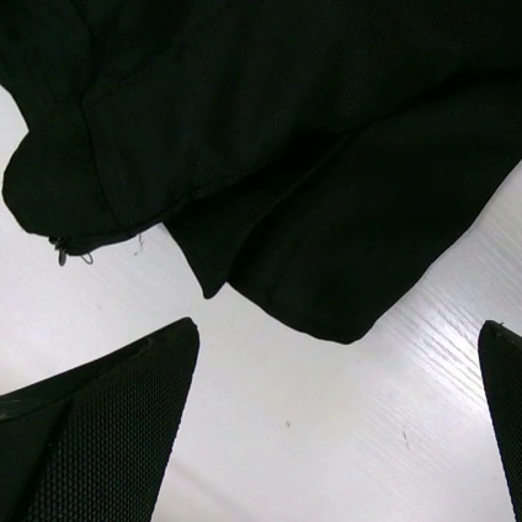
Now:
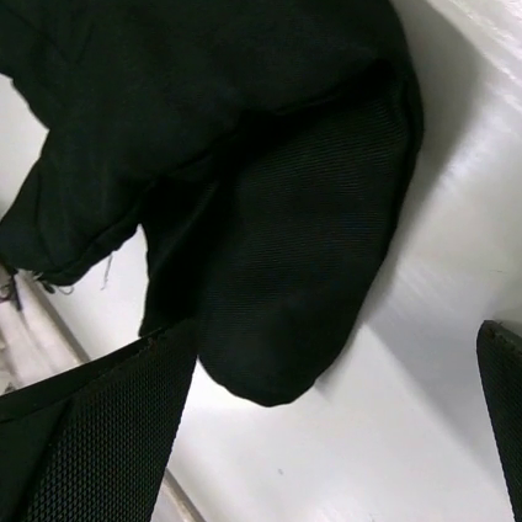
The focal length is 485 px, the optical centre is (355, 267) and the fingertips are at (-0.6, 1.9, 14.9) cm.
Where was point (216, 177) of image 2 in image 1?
[357, 127]
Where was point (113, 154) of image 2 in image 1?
[302, 101]
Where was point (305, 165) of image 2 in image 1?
[446, 119]
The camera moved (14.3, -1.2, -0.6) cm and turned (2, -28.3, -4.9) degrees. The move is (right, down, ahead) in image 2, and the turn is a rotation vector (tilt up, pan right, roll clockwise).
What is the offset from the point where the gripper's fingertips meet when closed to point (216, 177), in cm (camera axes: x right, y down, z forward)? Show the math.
Match in image 1: (357, 127)
Lens distortion: small
Without the rotation = (357, 127) rotated by (-2, 28.3, 4.9) degrees = (631, 139)
Parallax in x = 631 - 216 = 415 px
Pixels from centre = 631 - 355 = 276 px
Depth = (focal length * move right - pixels from centre * move ahead) / parallax = (485 * 14.3 - 276 * (-0.6)) / 415 = (6935.5 - (-165.6)) / 415 = 7101.1 / 415 = 17.1 cm
Right of the camera = (x - centre x) * depth / focal length = (216 - 355) * 17.1 / 485 = -4.9 cm
Down from the camera = (y - centre y) * depth / focal length = (177 - 267) * 17.1 / 485 = -3.2 cm
From the fingertips = (right, down, depth) - fingertips = (-4.9, -3.2, 17.1) - (-0.6, 1.9, 14.9) = (-4.3, -5.1, 2.2) cm
Would closing now pinch that exact spot? no
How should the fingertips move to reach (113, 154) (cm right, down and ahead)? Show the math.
Match in image 1: (302, 101)
Lens distortion: small
Without the rotation = (302, 101) rotated by (-2, 28.3, 4.9) degrees = (566, 114)
Parallax in x = 566 - 113 = 453 px
Pixels from centre = 566 - 355 = 211 px
Depth = (focal length * move right - pixels from centre * move ahead) / parallax = (485 * 14.3 - 211 * (-0.6)) / 453 = (6935.5 - (-126.6)) / 453 = 7062.1 / 453 = 15.6 cm
Right of the camera = (x - centre x) * depth / focal length = (113 - 355) * 15.6 / 485 = -7.8 cm
Down from the camera = (y - centre y) * depth / focal length = (154 - 267) * 15.6 / 485 = -3.6 cm
From the fingertips = (right, down, depth) - fingertips = (-7.8, -3.6, 15.6) - (-0.6, 1.9, 14.9) = (-7.2, -5.5, 0.7) cm
Would closing now pinch that exact spot? no
